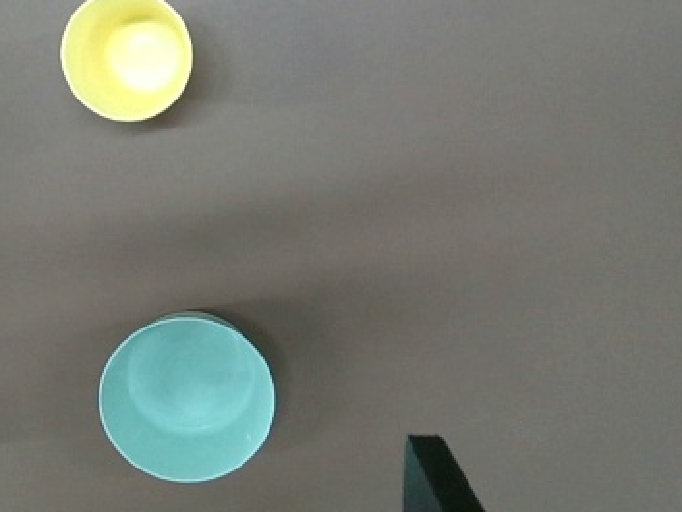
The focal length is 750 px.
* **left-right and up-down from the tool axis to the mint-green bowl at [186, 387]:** 0.026 m to the left, 0.139 m down.
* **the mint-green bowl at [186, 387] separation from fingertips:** 0.407 m.
